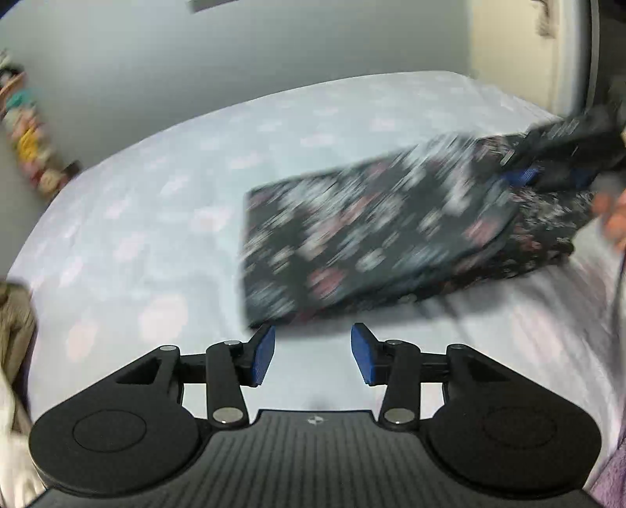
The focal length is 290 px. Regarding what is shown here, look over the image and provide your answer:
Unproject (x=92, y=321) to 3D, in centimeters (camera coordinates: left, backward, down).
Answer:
(28.9, -28.8, 8.4)

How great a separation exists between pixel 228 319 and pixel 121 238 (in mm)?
291

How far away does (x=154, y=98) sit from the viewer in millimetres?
1303

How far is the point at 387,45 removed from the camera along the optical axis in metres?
1.321

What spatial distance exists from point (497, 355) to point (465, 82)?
0.993m

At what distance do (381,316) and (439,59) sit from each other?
187.6 cm

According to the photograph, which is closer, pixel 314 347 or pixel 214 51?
pixel 314 347

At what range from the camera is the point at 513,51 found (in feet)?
3.660

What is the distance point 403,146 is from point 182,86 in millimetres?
1452

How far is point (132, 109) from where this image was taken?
4.281 ft

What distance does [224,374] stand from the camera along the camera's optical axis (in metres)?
0.078

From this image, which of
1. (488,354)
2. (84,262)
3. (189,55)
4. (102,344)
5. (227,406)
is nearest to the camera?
(227,406)

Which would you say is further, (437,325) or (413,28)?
(413,28)

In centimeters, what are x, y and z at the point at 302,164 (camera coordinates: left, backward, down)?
(2.2, -46.1, -15.2)

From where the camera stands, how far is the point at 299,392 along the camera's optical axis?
0.691 ft

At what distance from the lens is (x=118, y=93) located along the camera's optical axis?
121.1cm

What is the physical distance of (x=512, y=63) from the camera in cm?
117.9

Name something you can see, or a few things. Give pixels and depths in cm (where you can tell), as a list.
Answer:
- dark floral garment [372,231]
- beige cloth [14,324]
- pale bed sheet [164,195]: 47.5 cm
